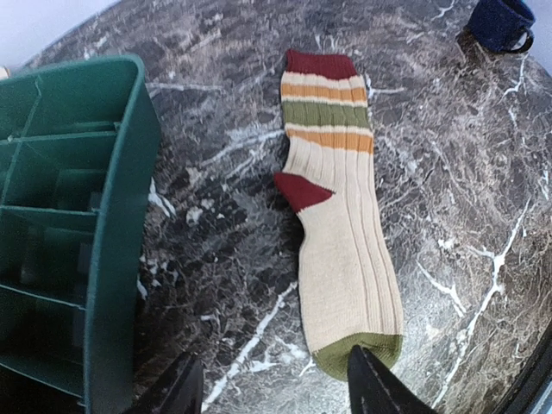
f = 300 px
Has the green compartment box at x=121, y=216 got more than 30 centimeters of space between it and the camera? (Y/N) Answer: N.
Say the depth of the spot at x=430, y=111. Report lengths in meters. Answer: Around 0.276 meters.
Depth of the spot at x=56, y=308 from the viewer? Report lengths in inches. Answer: Around 8.2 inches.
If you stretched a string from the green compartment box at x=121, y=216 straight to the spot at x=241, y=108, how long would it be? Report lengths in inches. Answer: Around 6.1 inches.
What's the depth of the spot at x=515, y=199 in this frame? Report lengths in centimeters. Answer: Around 24.7 centimeters.
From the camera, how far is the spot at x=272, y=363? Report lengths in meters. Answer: Around 0.204 meters.
